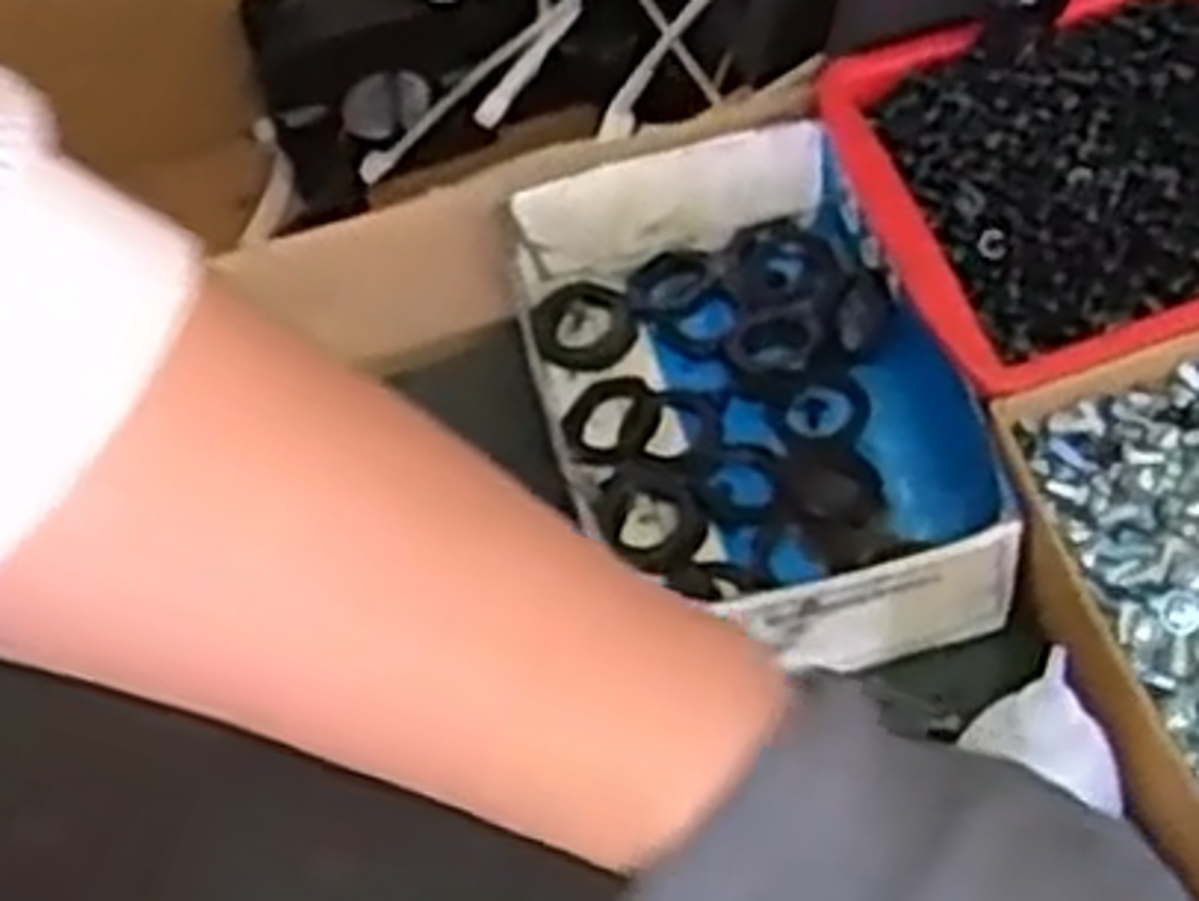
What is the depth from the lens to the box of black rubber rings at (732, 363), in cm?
55.8
